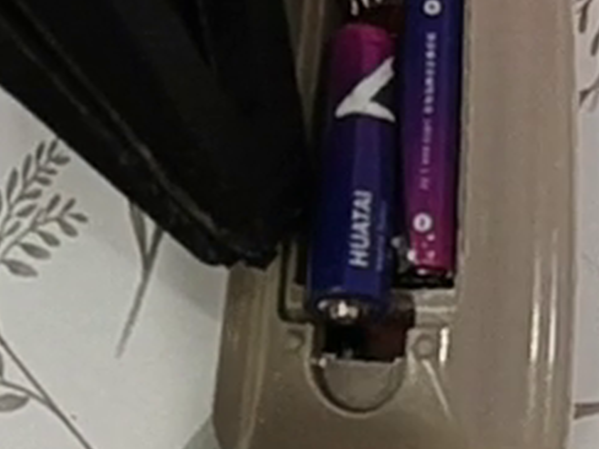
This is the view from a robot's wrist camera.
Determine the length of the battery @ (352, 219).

around 1.6 in

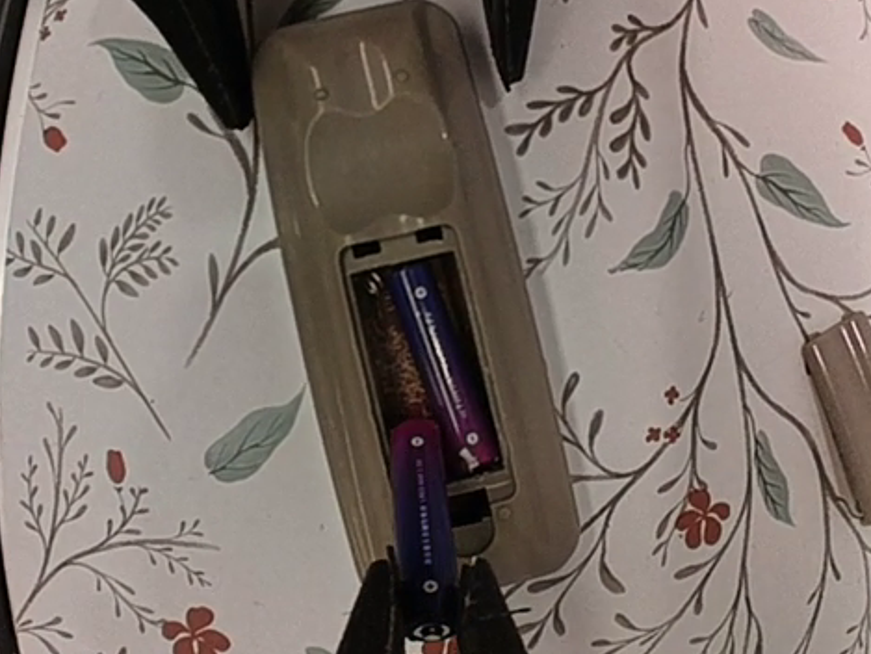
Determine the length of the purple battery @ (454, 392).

around 1.7 in

